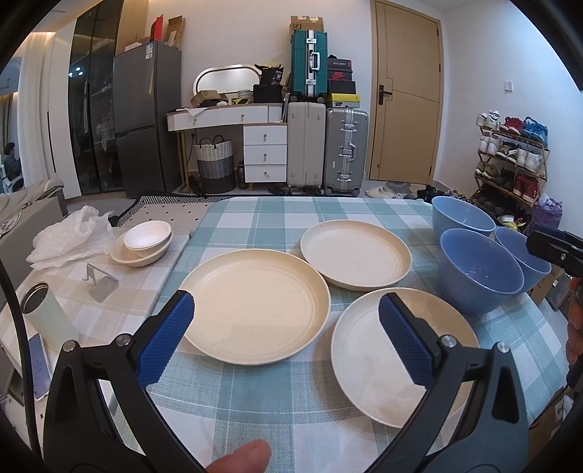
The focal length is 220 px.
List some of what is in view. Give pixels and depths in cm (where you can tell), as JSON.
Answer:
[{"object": "cream bowl", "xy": [145, 240]}, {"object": "metal phone stand", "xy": [102, 283], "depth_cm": 46.1}, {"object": "plastic bag", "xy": [70, 235]}, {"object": "shoe rack", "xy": [510, 160]}, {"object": "tumbler", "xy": [44, 313]}]

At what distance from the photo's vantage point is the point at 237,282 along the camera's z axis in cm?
38.4

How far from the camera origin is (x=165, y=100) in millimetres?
1938

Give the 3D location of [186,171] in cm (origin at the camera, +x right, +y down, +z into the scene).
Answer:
(-110.9, -60.9, 228.5)

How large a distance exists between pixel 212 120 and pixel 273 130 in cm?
60.4

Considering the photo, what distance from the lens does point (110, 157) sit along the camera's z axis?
2168 millimetres

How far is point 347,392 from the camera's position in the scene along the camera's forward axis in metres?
0.19

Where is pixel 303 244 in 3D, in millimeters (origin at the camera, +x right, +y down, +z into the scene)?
(37, 39, 469)

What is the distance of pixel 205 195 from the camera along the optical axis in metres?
2.25

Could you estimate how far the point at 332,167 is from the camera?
2.16 metres

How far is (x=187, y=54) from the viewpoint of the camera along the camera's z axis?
2.00 meters

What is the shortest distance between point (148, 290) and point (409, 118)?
323.2cm

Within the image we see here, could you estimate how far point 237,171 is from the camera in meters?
2.39

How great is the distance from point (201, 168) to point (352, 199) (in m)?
1.90

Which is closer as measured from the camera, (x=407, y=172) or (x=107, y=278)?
(x=107, y=278)

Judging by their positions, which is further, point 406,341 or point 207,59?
point 207,59

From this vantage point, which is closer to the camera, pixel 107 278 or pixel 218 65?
pixel 107 278

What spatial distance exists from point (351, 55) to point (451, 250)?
2.80 metres
